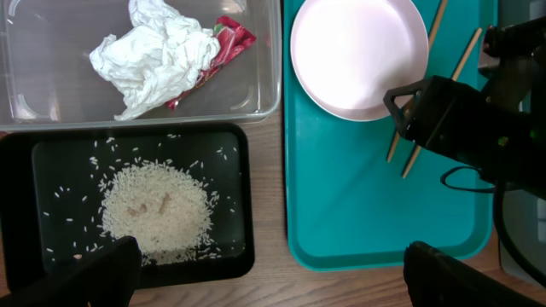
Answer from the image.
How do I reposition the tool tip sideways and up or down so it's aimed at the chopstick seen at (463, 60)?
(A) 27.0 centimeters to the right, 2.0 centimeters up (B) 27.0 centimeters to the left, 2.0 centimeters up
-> A
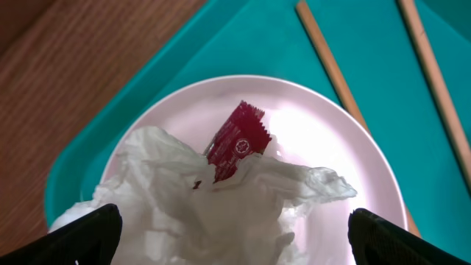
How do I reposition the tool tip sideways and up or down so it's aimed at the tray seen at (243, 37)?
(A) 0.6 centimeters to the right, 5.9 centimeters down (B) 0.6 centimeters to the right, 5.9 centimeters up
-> B
